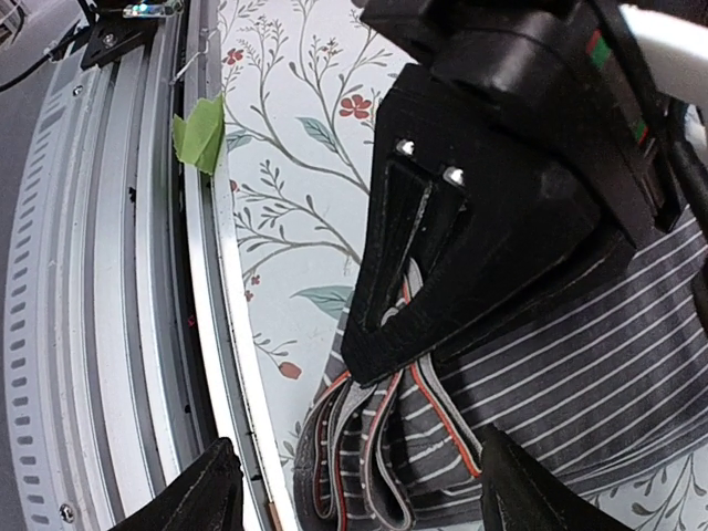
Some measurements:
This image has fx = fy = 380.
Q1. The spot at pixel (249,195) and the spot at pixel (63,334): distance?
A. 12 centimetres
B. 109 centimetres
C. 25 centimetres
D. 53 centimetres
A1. A

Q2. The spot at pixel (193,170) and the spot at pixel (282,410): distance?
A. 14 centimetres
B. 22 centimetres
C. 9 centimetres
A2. A

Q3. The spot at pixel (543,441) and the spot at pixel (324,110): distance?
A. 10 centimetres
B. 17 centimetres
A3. B

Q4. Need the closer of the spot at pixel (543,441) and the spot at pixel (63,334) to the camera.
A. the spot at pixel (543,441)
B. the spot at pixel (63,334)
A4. A

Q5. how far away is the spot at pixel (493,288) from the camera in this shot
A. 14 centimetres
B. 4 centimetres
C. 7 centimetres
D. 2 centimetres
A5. C

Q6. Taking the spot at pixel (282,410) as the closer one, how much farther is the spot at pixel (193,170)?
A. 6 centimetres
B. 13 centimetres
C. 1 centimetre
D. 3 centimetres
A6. A

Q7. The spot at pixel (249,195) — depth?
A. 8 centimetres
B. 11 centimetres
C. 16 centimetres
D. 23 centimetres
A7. C

